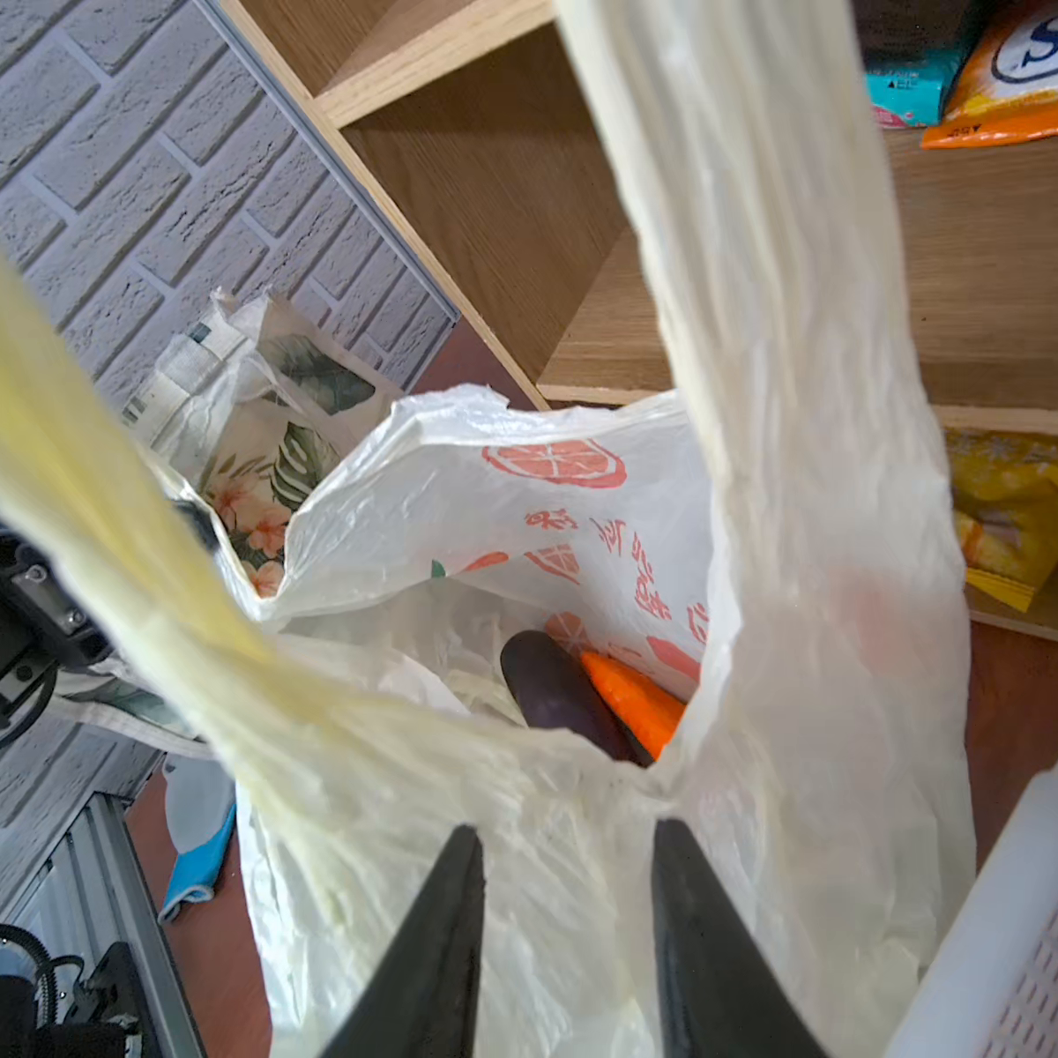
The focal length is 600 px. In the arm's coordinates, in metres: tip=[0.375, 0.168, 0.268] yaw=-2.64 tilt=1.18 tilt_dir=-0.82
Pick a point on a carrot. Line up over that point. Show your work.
Carrot: pixel (635, 702)
Where the gripper would land: (739, 908)
Offset right in the picture ≈ -0.079 m
Offset up in the picture ≈ 0.106 m
Picture right, in the arm's axes = (cos(yaw), sin(yaw)) = (cos(-2.64), sin(-2.64)) = (-0.877, -0.481)
Picture up, in the arm's axes = (-sin(yaw), cos(yaw)) = (0.481, -0.877)
Move = offset right · picture right + offset up · picture up = -0.079 · (-0.877, -0.481) + 0.106 · (0.481, -0.877) = (0.120, -0.055) m
Goal = tip + move = (0.375, 0.168) + (0.120, -0.055) = (0.495, 0.113) m
Length of the move = √(0.120² + (-0.055)²) = 0.132 m
Lined up before moving (within 0.02 m)? 0.132 ≥ 0.02, so no
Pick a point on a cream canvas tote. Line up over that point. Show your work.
Cream canvas tote: pixel (269, 431)
Where the gripper would land: (739, 908)
Offset right in the picture ≈ -0.229 m
Offset up in the picture ≈ 0.238 m
Picture right, in the arm's axes = (cos(yaw), sin(yaw)) = (cos(-2.64), sin(-2.64)) = (-0.877, -0.481)
Picture up, in the arm's axes = (-sin(yaw), cos(yaw)) = (0.481, -0.877)
Move = offset right · picture right + offset up · picture up = -0.229 · (-0.877, -0.481) + 0.238 · (0.481, -0.877) = (0.315, -0.099) m
Goal = tip + move = (0.375, 0.168) + (0.315, -0.099) = (0.690, 0.069) m
Length of the move = √(0.315² + (-0.099)²) = 0.330 m
Lined up before moving (within 0.02 m)? 0.330 ≥ 0.02, so no
